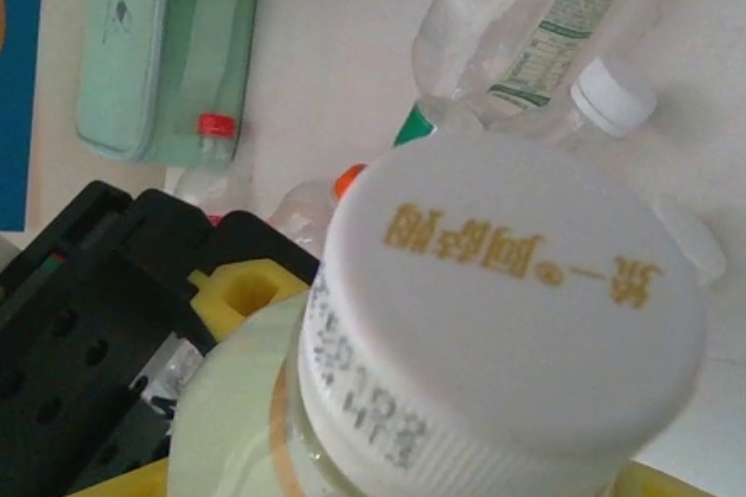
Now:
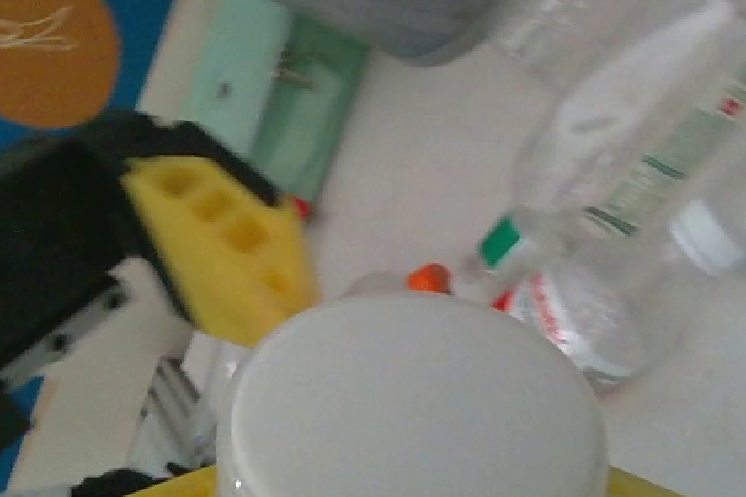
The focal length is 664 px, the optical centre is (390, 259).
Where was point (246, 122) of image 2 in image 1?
[148, 44]
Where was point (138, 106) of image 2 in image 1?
[39, 47]
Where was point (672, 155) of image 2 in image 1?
[570, 15]
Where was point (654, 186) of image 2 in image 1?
[556, 51]
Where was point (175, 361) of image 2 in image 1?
hidden
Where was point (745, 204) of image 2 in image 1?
[653, 55]
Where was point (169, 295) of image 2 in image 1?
moved
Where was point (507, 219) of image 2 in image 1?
[416, 111]
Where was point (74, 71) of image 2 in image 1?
out of view
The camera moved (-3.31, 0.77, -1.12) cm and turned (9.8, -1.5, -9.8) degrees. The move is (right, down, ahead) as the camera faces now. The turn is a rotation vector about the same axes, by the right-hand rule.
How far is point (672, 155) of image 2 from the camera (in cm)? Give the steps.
Match in image 1: (570, 15)
Lens distortion: small
Without the rotation = (570, 15) rotated by (-9.8, 1.5, 9.8) degrees = (609, 169)
Disparity in x = 609 - 672 = -63 px
Pixels from centre = 609 - 390 = 219 px
Depth = (focal length * move right - pixels from centre * move ahead) / disparity = (664 * (-3.31) - 219 * (-1.12)) / (-63) = (-2197.84 - (-245.28)) / (-63) = -1952.56 / (-63) = 31.0 cm
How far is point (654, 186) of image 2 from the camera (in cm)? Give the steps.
Match in image 1: (556, 51)
Lens distortion: small
Without the rotation = (556, 51) rotated by (-9.8, 1.5, 9.8) degrees = (591, 200)
Disparity in x = 591 - 654 = -63 px
Pixels from centre = 591 - 390 = 201 px
Depth = (focal length * move right - pixels from centre * move ahead) / disparity = (664 * (-3.31) - 201 * (-1.12)) / (-63) = (-2197.84 - (-225.12)) / (-63) = -1972.72 / (-63) = 31.3 cm
